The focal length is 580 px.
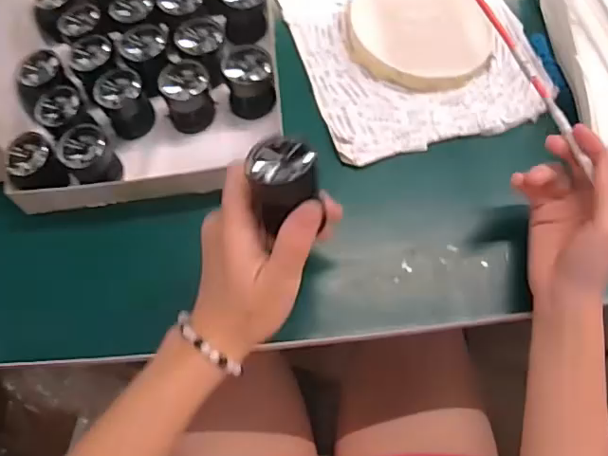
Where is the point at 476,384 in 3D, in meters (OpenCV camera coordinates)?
(0.176, 0.160, 0.562)

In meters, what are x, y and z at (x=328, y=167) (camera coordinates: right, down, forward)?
(0.018, -0.044, 0.420)

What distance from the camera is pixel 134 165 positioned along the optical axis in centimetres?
42.1

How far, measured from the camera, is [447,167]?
425mm

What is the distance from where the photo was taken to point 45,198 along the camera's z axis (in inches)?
15.66

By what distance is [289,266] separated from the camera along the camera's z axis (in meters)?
0.302

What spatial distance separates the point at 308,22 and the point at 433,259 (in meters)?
0.225

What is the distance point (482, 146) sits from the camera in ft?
1.424

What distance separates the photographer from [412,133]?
1.411ft

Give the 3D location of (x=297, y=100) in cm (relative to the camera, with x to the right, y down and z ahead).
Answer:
(-0.6, -9.8, 44.1)

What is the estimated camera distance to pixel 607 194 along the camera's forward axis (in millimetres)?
320

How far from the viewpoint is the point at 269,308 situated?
0.309 meters

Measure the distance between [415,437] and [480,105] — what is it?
0.313 metres

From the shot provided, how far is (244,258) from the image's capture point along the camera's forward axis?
0.305m
